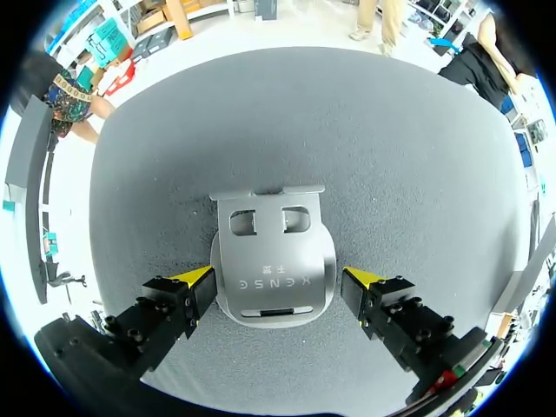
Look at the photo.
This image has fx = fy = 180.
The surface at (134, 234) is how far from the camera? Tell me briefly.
0.11 meters, roughly.
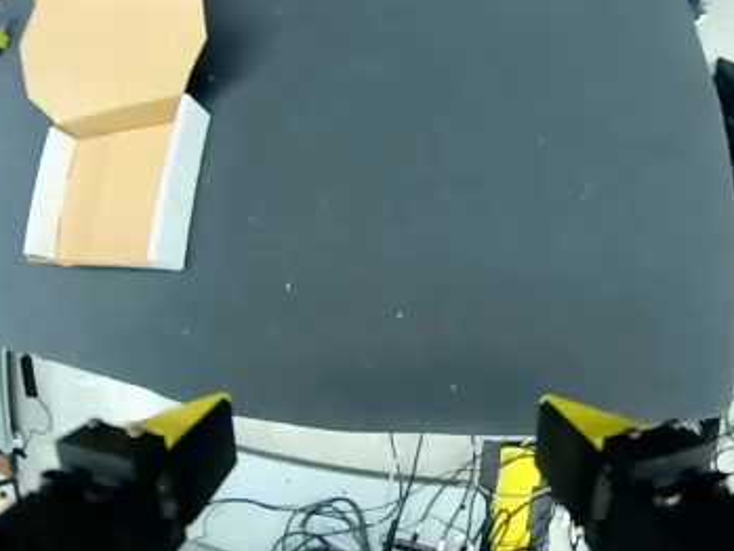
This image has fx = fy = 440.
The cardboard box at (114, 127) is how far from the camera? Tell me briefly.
0.37 meters, roughly.
